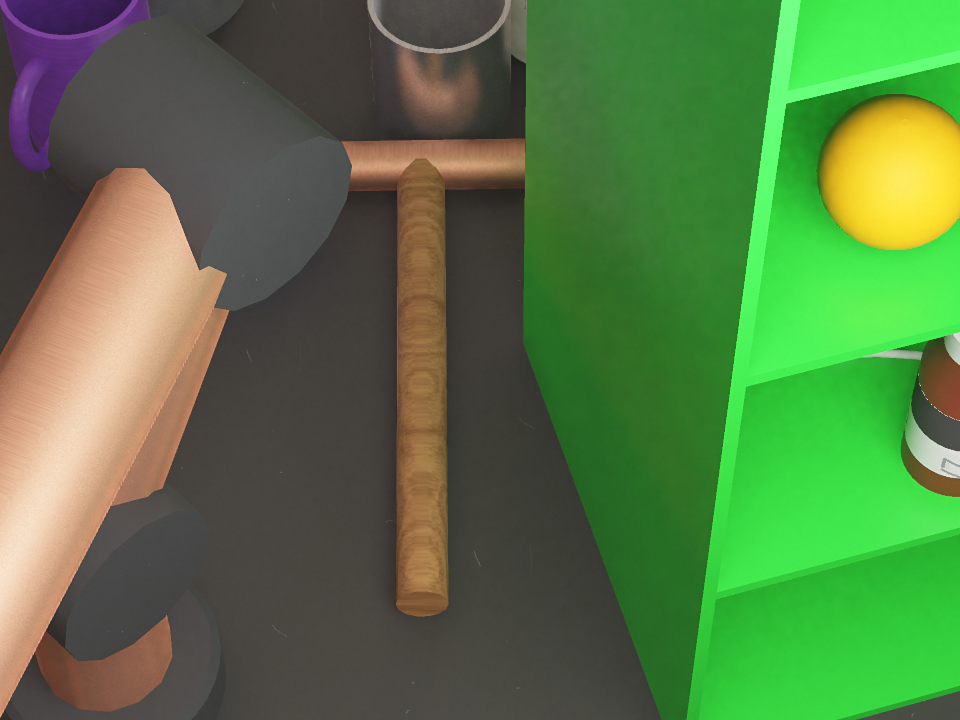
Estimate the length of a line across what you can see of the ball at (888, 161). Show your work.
Real size ≈ 5.5 cm
Endpoints: (888, 94), (888, 249)
Size in the image = 249 − 94 = 155 px
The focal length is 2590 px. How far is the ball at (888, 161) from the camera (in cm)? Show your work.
Distance = focal length × real size / size in the image = 2590 × 5.5 / 155 = 91.9 cm
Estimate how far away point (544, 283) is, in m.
1.227
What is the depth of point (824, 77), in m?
0.795
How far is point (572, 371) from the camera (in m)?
1.212
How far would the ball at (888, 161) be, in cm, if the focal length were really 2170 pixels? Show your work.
Distance = focal length × real size / size in the image = 2170 × 5.5 / 155 = 77.0 cm
